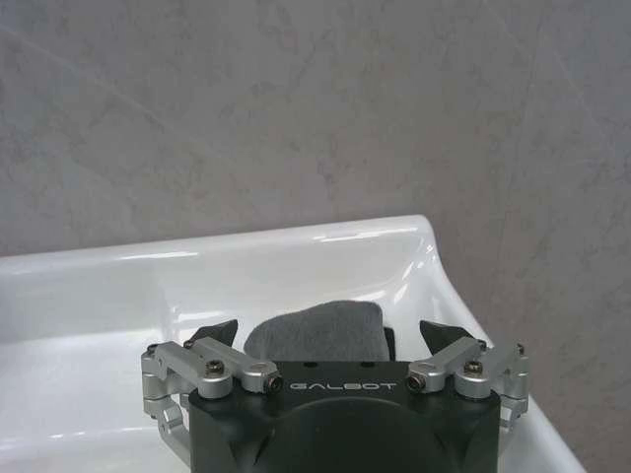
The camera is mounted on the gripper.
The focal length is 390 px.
- point column 566, row 316 rearward offset from point column 317, row 227: 0.090m
- distance from camera to point column 357, row 86: 0.275m
- point column 500, row 81 camera depth: 0.283m
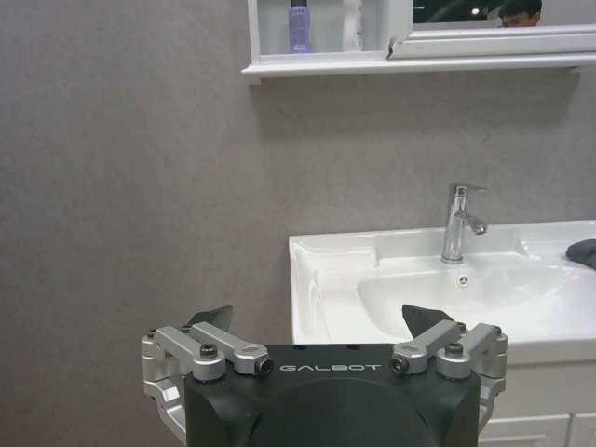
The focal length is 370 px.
- point column 49, row 363 rearward offset from point column 375, row 35: 0.165m
- distance from camera to point column 413, row 115: 0.869m
- point column 81, row 231 camera depth: 0.906m
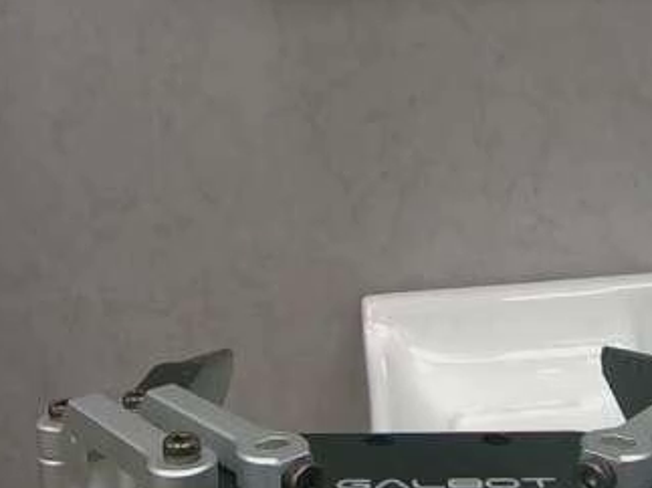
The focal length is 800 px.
- distance from camera to point column 600, row 93: 0.596m
- point column 424, row 398 camera depth: 0.590m
